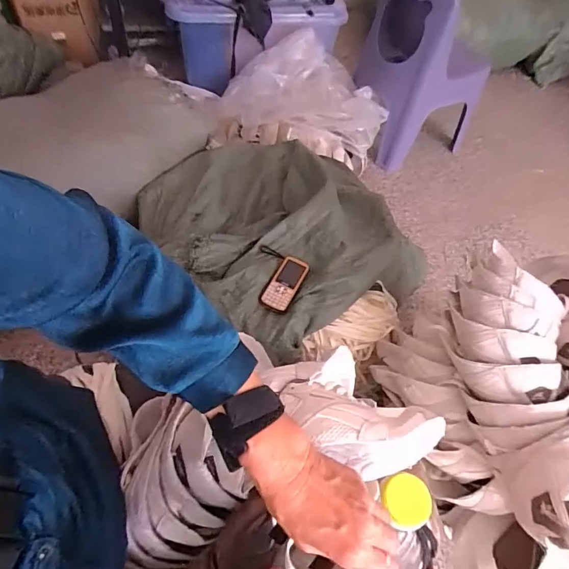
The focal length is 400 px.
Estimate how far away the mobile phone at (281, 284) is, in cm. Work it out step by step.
Edges: (299, 259), (269, 309)
Actual size across the view ≈ 11.7 cm
Size in pixels = √((299 − 269)² + (309 − 259)²) = 58 px
Distance = focal length × actual size ÷ size in pixels = 400 × 11.7 ÷ 58 = 80.7 cm
